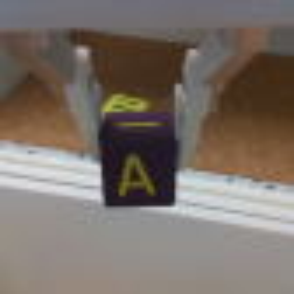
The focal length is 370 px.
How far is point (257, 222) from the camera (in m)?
0.284
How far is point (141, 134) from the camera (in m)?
0.202
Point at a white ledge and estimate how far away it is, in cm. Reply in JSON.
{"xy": [229, 194], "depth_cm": 30.7}
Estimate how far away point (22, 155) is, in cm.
33.8
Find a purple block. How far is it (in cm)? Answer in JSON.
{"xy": [141, 159], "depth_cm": 20.3}
